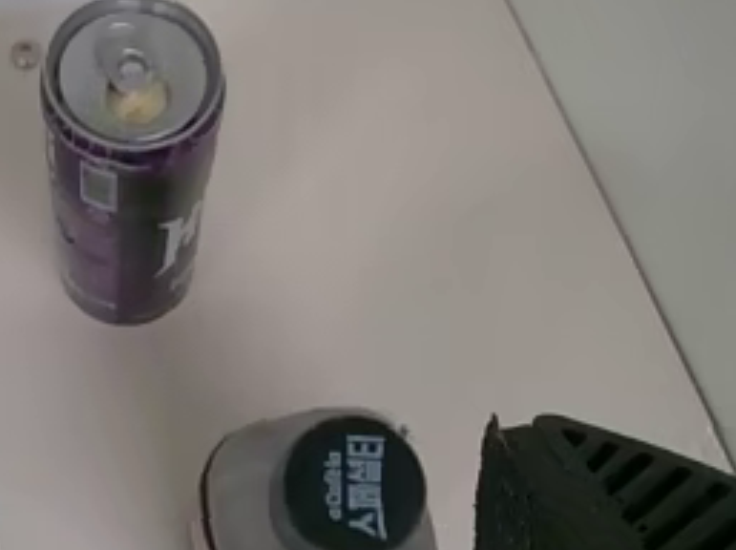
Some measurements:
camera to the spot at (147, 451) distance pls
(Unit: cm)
45 centimetres

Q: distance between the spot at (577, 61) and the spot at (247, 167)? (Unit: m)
0.15 metres

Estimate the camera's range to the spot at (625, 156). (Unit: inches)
20 inches

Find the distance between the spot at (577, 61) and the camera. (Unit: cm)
53 centimetres

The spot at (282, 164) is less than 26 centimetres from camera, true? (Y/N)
N

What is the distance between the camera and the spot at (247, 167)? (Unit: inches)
20 inches

